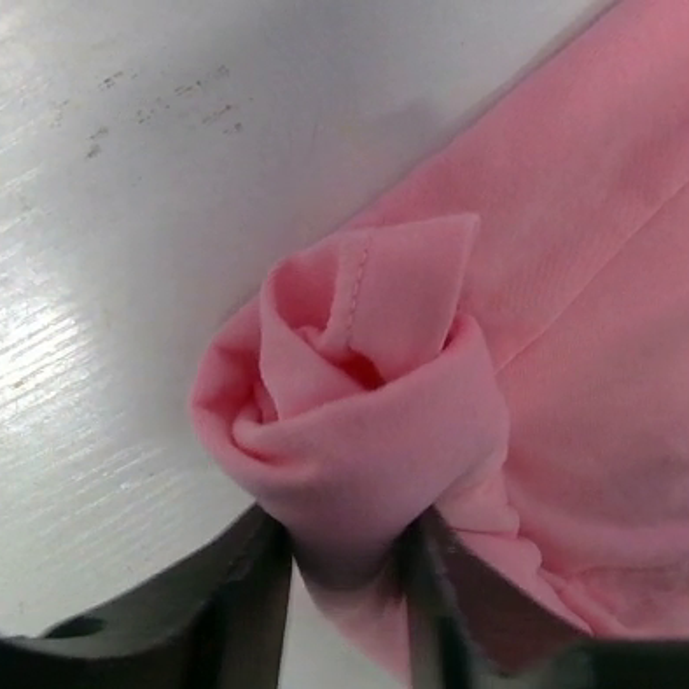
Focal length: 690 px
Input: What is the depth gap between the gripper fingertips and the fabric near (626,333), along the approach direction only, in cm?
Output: 3.1 cm.
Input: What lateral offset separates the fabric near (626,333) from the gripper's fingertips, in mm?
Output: Right: 61 mm.
